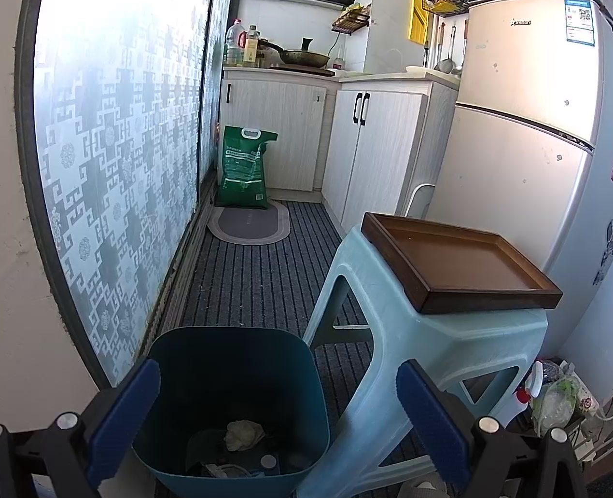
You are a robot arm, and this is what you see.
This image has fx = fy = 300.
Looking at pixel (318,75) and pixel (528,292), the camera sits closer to pixel (528,292).
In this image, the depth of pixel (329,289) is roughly 47 centimetres.
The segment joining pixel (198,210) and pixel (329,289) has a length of 82 centimetres.
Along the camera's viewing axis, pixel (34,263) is 14 centimetres out.
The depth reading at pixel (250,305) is 87 centimetres.
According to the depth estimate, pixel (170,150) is 65 centimetres from the camera.
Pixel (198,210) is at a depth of 111 centimetres.
